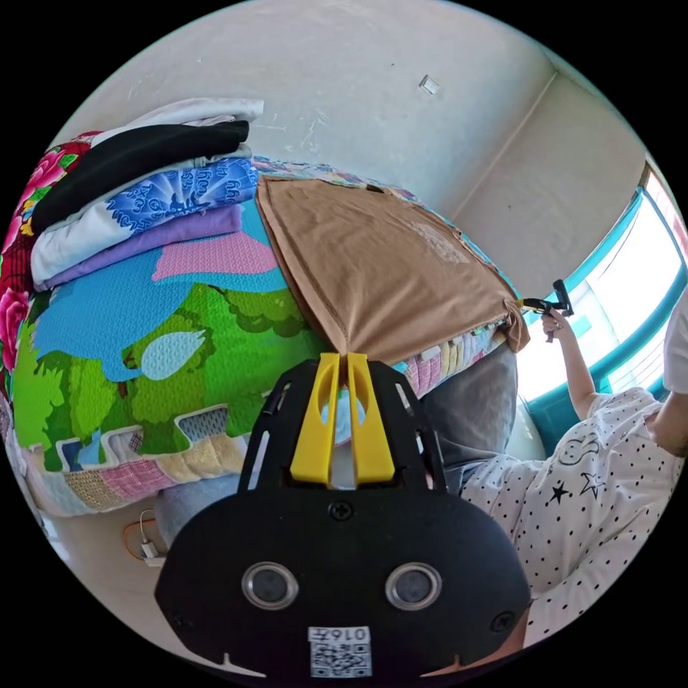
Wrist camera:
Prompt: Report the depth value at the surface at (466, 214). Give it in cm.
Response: Estimated at 134.8 centimetres.

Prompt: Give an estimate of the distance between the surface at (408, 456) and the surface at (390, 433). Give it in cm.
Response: Around 1.2 centimetres, point to point.

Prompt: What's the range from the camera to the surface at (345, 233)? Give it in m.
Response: Around 0.346 metres.

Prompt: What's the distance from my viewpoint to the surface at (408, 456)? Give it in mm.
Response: I'd say 64 millimetres.

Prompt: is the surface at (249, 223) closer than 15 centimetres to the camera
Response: No

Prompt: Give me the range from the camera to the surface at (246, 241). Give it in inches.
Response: Around 9.9 inches.

